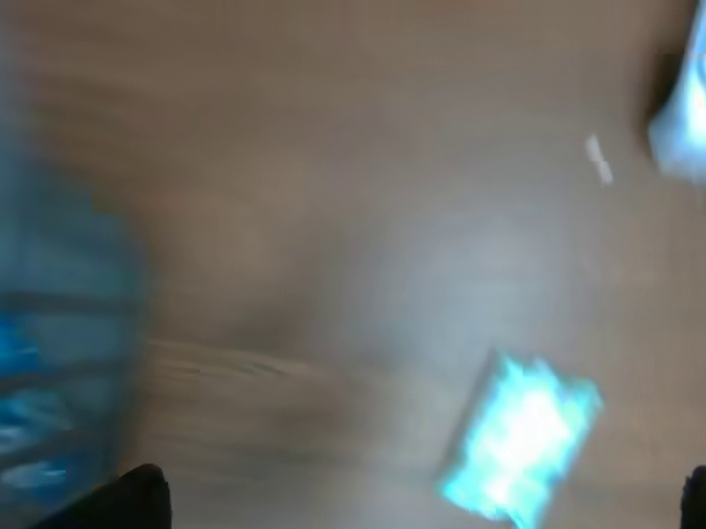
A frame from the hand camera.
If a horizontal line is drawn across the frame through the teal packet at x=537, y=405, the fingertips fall below it.
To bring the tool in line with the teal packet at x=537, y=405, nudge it right.
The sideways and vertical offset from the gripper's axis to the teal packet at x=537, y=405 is 0.091 m to the right and 0.181 m down.
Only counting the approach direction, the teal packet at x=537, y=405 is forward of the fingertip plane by 0.270 m.
